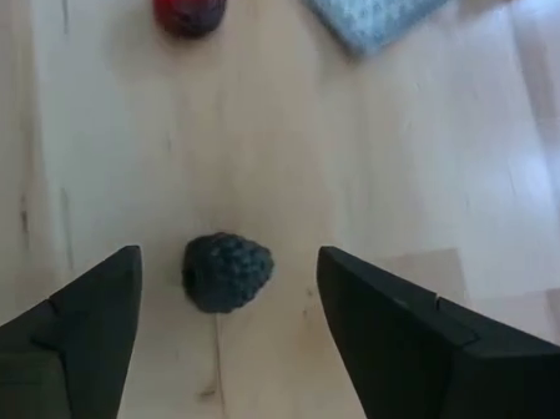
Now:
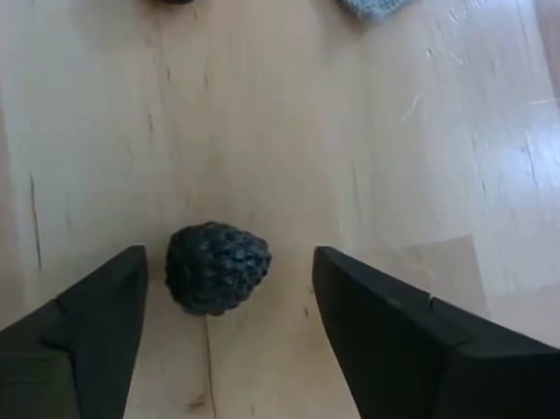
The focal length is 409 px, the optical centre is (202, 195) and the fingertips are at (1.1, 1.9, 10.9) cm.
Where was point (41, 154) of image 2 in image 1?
[74, 167]
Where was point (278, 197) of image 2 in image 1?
[281, 210]
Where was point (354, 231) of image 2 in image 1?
[350, 240]
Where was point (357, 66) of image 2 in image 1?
[352, 95]
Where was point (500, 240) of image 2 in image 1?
[484, 251]
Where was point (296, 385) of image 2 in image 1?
[297, 378]
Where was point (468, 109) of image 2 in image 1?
[454, 131]
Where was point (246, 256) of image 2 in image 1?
[252, 262]
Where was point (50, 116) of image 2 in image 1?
[82, 135]
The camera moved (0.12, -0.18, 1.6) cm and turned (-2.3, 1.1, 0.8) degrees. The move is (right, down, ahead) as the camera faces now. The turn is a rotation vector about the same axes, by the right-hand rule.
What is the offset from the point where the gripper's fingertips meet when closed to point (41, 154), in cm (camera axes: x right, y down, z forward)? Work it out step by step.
Same point in image 1: (74, 167)
Lens distortion: small
Corrected for the turn = (74, 167) rotated by (2.3, -1.1, -0.8) degrees = (64, 152)
Disparity in x = 64 - 41 = 23 px
Pixels from centre = 64 - 202 = -138 px
Depth = (focal length * move right - pixels from centre * move ahead) / disparity = (409 * 0.12 - (-138) * 1.6) / 23 = (49.08 - (-220.8)) / 23 = 269.88 / 23 = 11.7 cm
Right of the camera = (x - centre x) * depth / focal length = (41 - 202) * 11.7 / 409 = -4.6 cm
Down from the camera = (y - centre y) * depth / focal length = (154 - 195) * 11.7 / 409 = -1.2 cm
From the fingertips = (right, down, depth) - fingertips = (-4.6, -1.2, 11.7) - (1.1, 1.9, 10.9) = (-5.7, -3.1, 0.8) cm
Would closing now pinch that exact spot? no
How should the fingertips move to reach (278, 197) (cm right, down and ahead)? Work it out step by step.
Same point in image 1: (281, 210)
Lens distortion: small
Corrected for the turn = (281, 210) rotated by (2.3, -1.1, -0.8) degrees = (273, 193)
Disparity in x = 273 - 278 = -5 px, too small to triangulate
Depth ≈ 12.6 cm
Right of the camera = (x - centre x) * depth / focal length = (278 - 202) * 12.6 / 409 = 2.3 cm
Down from the camera = (y - centre y) * depth / focal length = (197 - 195) * 12.6 / 409 = 0.1 cm
From the fingertips = (right, down, depth) - fingertips = (2.3, 0.1, 12.6) - (1.1, 1.9, 10.9) = (1.2, -1.8, 1.7) cm
Would closing now pinch that exact spot? no
